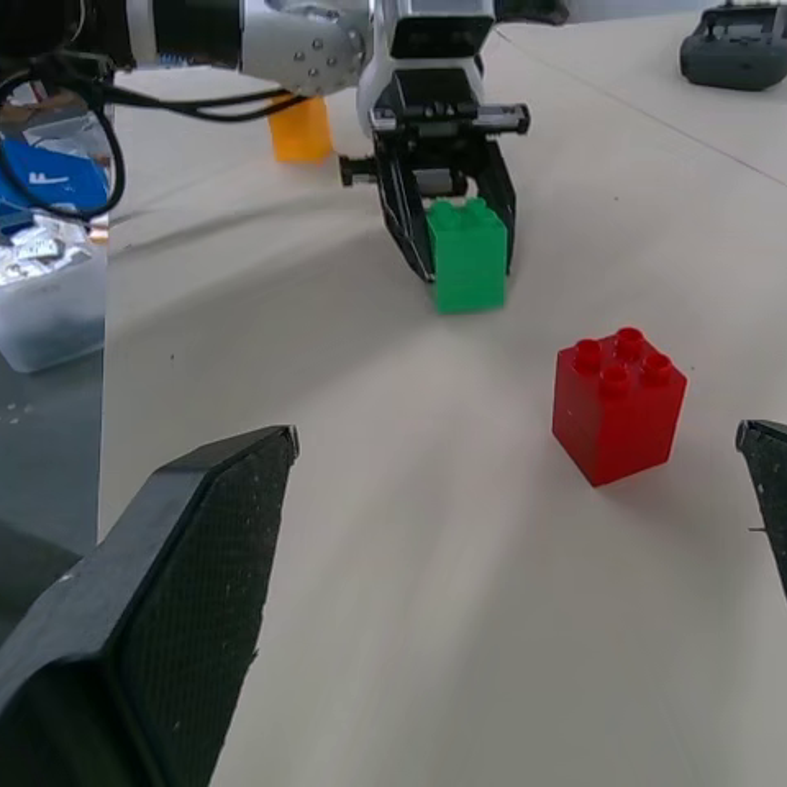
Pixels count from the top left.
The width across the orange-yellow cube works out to 3.8 centimeters.
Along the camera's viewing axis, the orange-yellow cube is 42.6 centimeters out.
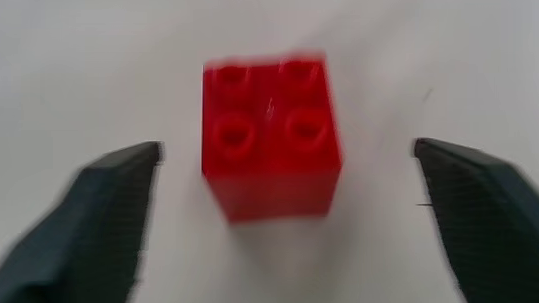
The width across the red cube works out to 3.4 centimeters.
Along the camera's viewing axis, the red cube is 9.9 centimeters out.
